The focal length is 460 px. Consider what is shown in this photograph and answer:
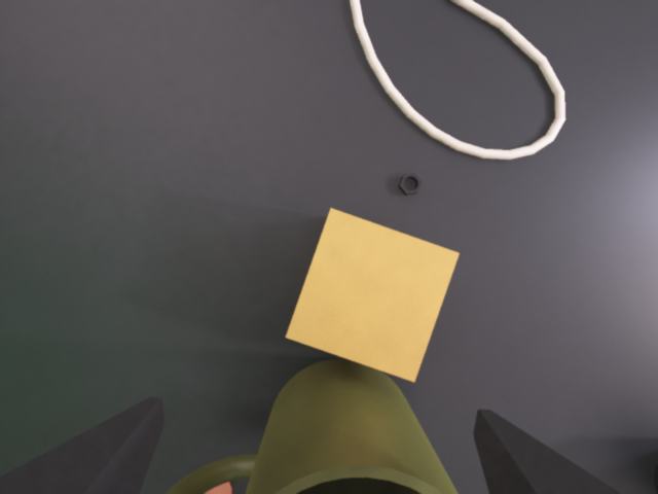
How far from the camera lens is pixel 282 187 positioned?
232 millimetres

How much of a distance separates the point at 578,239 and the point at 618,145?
51 millimetres

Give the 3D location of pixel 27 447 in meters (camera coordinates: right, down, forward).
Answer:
(-0.149, 0.099, 0.230)

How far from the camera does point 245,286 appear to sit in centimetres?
23.1

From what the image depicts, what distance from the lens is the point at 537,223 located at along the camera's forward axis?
0.765 feet

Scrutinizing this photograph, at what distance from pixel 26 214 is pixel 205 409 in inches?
5.15

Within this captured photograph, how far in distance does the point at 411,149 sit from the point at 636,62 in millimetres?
122

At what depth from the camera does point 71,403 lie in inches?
9.05

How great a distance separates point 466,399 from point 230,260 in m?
0.137

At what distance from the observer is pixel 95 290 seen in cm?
23.0

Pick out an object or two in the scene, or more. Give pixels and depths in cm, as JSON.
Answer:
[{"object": "cube", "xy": [372, 294], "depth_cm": 17.9}, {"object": "nut", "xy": [415, 179], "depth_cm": 22.9}]

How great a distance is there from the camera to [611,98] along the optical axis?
0.767ft

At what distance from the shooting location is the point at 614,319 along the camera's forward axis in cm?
23.4

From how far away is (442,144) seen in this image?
0.763 ft

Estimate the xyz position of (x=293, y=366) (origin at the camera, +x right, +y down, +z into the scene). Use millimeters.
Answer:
(-18, 60, 231)
